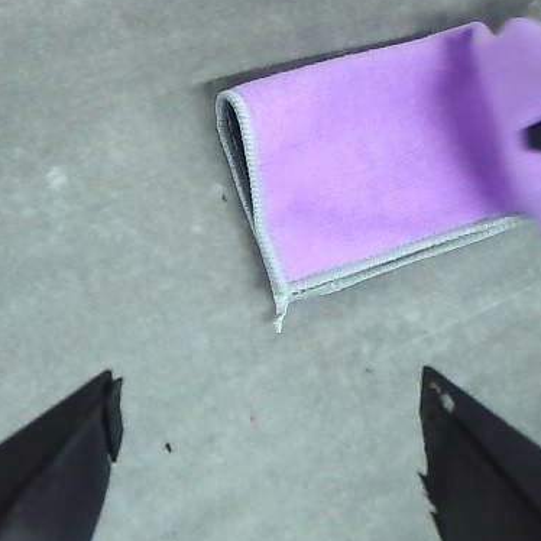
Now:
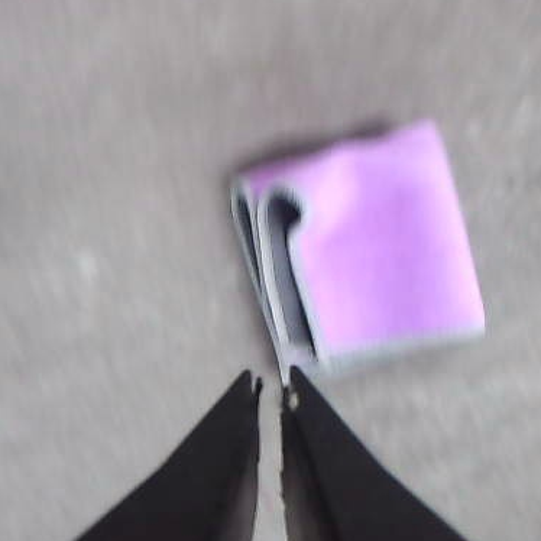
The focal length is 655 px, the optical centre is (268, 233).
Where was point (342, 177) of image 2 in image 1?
[336, 81]
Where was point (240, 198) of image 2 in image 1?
[225, 107]
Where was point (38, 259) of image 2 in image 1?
[0, 172]
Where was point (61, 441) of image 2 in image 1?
[36, 367]
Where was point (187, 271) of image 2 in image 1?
[167, 185]
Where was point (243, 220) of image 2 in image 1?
[228, 130]
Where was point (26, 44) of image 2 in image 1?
out of view
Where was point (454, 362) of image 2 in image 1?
[449, 280]
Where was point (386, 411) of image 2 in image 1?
[378, 331]
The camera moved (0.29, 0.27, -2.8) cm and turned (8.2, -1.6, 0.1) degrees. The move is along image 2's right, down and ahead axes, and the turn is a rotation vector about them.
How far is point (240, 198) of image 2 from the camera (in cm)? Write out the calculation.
Match in image 1: (225, 107)
Lens distortion: small
Without the rotation = (225, 107) rotated by (-8.2, 1.6, -0.1) degrees = (244, 202)
Parallax in x = 244 − 240 = 4 px, too small to triangulate
Depth by eye ≈ 35.9 cm
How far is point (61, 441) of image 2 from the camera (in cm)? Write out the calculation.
Match in image 1: (36, 367)
Lens distortion: small
Without the rotation = (36, 367) rotated by (-8.2, 1.6, -0.1) degrees = (48, 467)
Parallax in y = 467 − 441 = 26 px
Pixels from centre = 467 − 233 = 234 px
Depth = (focal length × move down − pixels from centre × move ahead) ÷ parallax = (655 × 0.27 − 234 × (-2.8)) ÷ 26 = (176.85 − (-655.2)) ÷ 26 = 832.05 ÷ 26 = 32.0 cm
